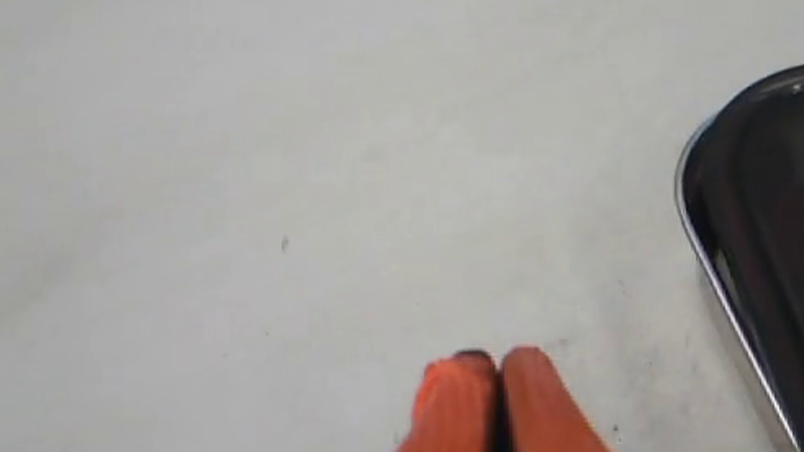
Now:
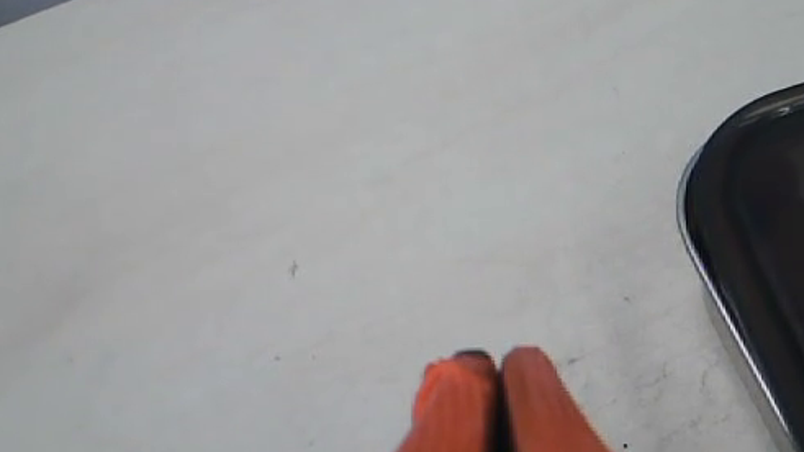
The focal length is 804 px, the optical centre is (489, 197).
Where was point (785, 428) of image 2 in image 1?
[779, 414]
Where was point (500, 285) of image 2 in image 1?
[492, 264]
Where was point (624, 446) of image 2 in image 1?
[615, 430]
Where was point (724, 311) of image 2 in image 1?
[721, 293]
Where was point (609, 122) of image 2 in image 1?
[607, 101]
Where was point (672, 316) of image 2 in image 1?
[665, 300]
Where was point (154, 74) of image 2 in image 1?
[143, 41]
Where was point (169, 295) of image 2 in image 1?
[155, 266]
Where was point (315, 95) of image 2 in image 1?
[307, 67]
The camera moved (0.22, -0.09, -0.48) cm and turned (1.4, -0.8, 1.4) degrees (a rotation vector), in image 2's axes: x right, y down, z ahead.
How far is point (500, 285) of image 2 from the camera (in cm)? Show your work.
Same point in image 1: (492, 264)
Lens distortion: small
Without the rotation = (492, 264) rotated by (-1.4, 0.8, -1.4) degrees = (505, 284)
Disparity in x = 505 - 500 = 5 px, too small to triangulate
Depth by eye ≈ 31.4 cm
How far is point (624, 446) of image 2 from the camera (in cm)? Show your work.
Same point in image 1: (615, 430)
Lens distortion: small
Without the rotation = (615, 430) rotated by (-1.4, 0.8, -1.4) degrees = (633, 449)
Disparity in x = 633 - 624 = 9 px, too small to triangulate
Depth by eye ≈ 27.1 cm
